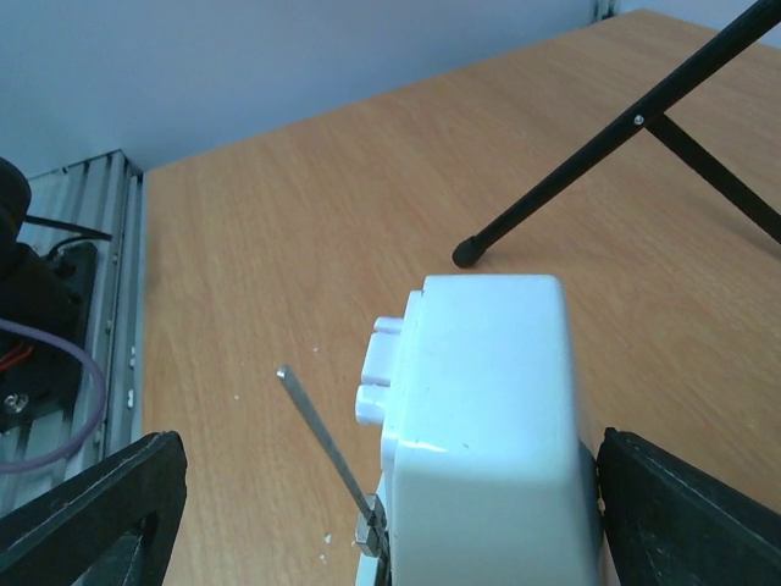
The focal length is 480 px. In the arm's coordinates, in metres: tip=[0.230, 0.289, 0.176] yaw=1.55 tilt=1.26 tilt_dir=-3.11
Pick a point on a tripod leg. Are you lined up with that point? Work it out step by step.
Tripod leg: pixel (619, 133)
Going straight down, the gripper lands at: (390, 459)
Gap right in the image: about 0.115 m
Gap up in the image: about 0.195 m
Image right, in the arm's axes = (cos(yaw), sin(yaw)) = (cos(1.55), sin(1.55)) = (0.021, 1.000)
Image up, in the arm's axes = (-sin(yaw), cos(yaw)) = (-1.000, 0.021)
Move = gap right * image right + gap up * image up = 0.115 * (0.021, 1.000) + 0.195 * (-1.000, 0.021) = (-0.193, 0.119) m
Target = tip + move = (0.230, 0.289) + (-0.193, 0.119) = (0.037, 0.408) m
Length of the move = sqrt((-0.193)^2 + 0.119^2) = 0.227 m
Lined up (within 0.02 m)? 0.227 >= 0.02, so no
